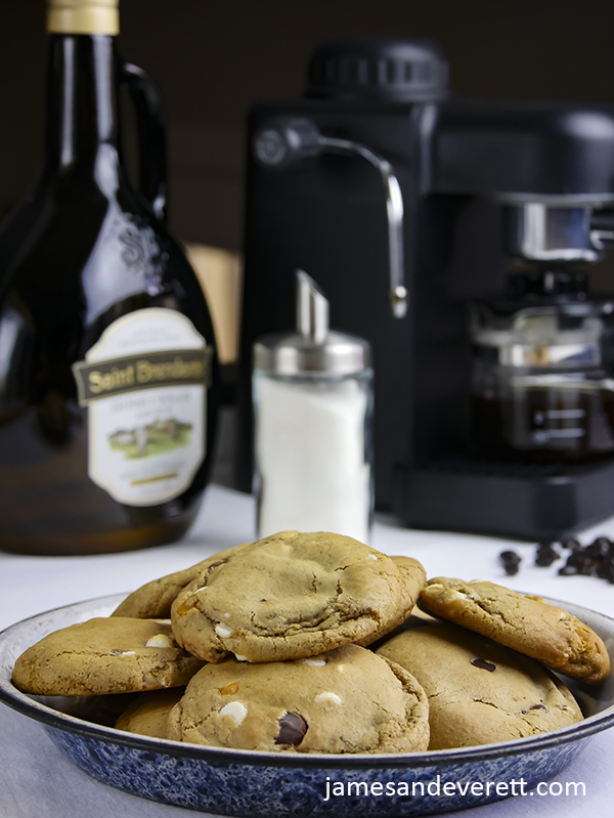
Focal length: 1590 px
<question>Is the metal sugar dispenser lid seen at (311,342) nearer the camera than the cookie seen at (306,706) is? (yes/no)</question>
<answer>No.</answer>
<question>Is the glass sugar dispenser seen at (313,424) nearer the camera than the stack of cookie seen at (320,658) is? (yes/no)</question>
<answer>No.</answer>
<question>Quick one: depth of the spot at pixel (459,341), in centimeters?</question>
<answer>Close to 97.5cm.</answer>
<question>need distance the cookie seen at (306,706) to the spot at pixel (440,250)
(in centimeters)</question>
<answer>Best guess: 42.7cm.</answer>
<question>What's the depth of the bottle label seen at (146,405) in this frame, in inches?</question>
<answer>Maybe 34.6in.</answer>
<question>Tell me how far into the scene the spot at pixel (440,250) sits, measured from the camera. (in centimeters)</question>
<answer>Around 95.0cm.</answer>
